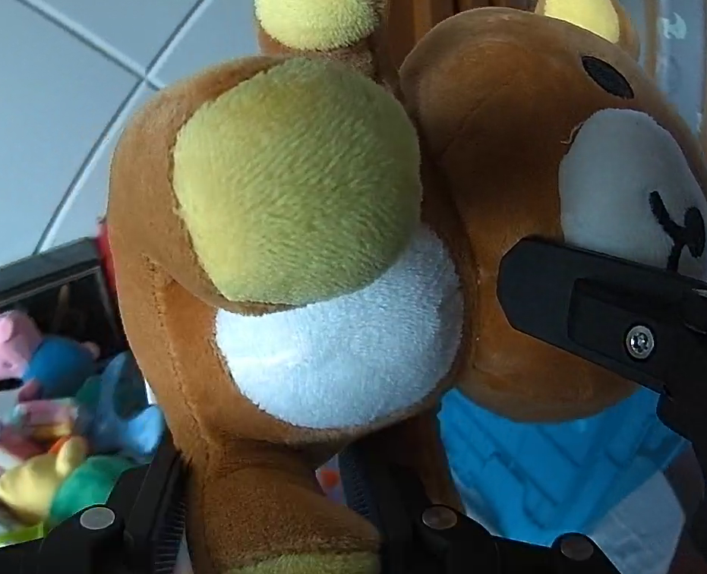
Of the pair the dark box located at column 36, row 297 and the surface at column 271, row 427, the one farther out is the dark box located at column 36, row 297.
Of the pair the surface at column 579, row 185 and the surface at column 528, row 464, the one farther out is the surface at column 528, row 464.
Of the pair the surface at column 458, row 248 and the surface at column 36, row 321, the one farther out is the surface at column 36, row 321.
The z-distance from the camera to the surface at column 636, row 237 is 0.072 meters.
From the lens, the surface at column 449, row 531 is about 0.073 meters away.
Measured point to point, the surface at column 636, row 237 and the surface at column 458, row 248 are 0.036 meters apart.
